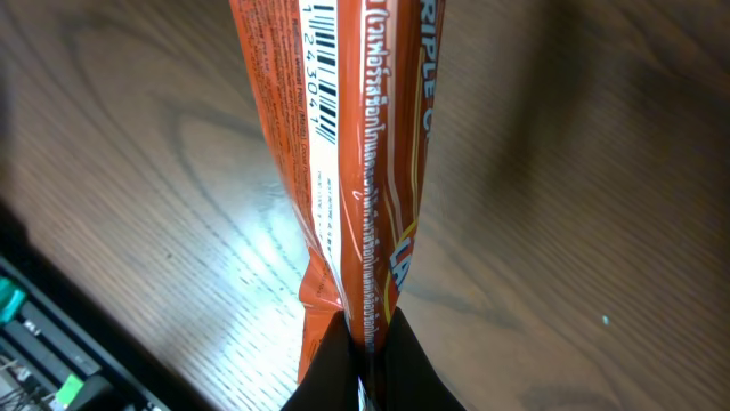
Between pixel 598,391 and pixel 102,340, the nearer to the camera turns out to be pixel 598,391.
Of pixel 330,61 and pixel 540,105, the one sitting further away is pixel 540,105.
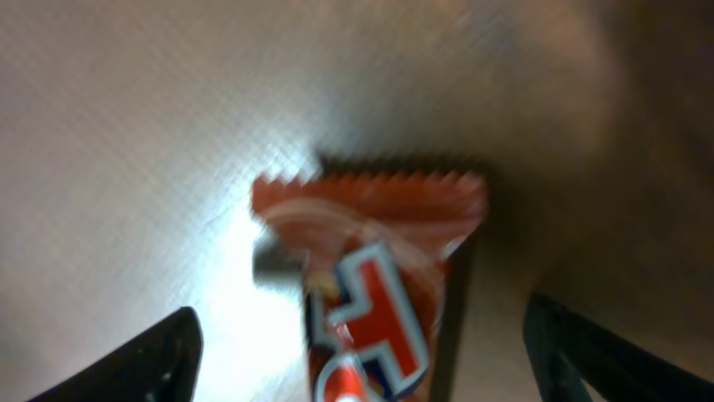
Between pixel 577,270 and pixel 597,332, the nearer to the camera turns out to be pixel 597,332.
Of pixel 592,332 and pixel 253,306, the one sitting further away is pixel 253,306.
